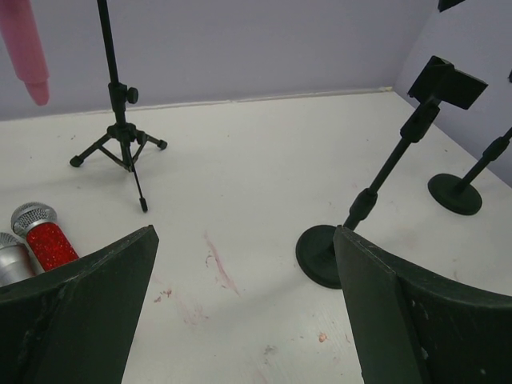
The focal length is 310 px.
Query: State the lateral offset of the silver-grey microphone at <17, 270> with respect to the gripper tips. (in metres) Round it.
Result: 0.27 metres to the left
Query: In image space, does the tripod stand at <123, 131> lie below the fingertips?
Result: no
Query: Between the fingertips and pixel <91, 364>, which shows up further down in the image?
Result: pixel <91, 364>
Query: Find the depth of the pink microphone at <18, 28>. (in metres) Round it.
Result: about 0.31 metres
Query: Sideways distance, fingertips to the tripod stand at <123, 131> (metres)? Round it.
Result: 0.19 metres to the left
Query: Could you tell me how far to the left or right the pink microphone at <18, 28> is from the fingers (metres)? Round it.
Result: 0.23 metres to the left
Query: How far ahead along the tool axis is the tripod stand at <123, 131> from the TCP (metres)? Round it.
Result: about 0.29 metres
